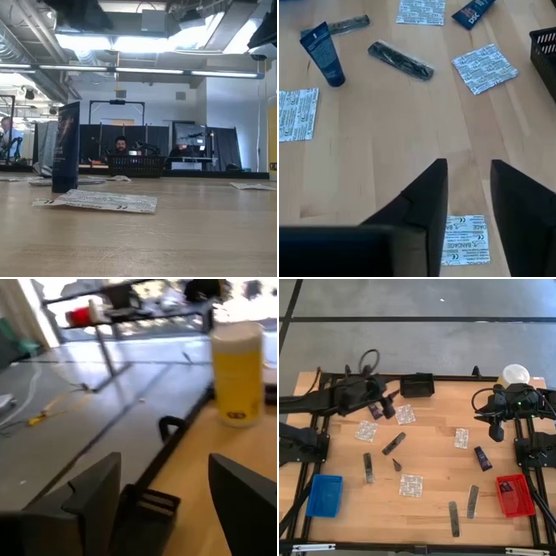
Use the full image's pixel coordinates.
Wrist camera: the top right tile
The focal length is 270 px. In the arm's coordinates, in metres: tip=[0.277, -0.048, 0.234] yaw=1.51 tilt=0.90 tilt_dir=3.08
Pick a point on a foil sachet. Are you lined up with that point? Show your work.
Foil sachet: at (464, 250)
Spot straight below the gripper: (452, 249)
Error right in the image ≈ 0.015 m
Error up in the image ≈ -0.002 m
Image right, in the arm's axes = (cos(yaw), sin(yaw)) = (cos(1.51), sin(1.51)) = (0.061, 0.998)
Image up, in the arm's axes = (-sin(yaw), cos(yaw)) = (-0.998, 0.061)
Move = error right · image right + error up · image up = 0.015 · (0.061, 0.998) + (-0.002) · (-0.998, 0.061) = (0.003, 0.015) m
New position = tip + move = (0.277, -0.048) + (0.003, 0.015) = (0.280, -0.033) m
Distance to move = √(0.003² + 0.015²) = 0.015 m
Lined up (within 0.02 m)? 0.015 < 0.02, so yes
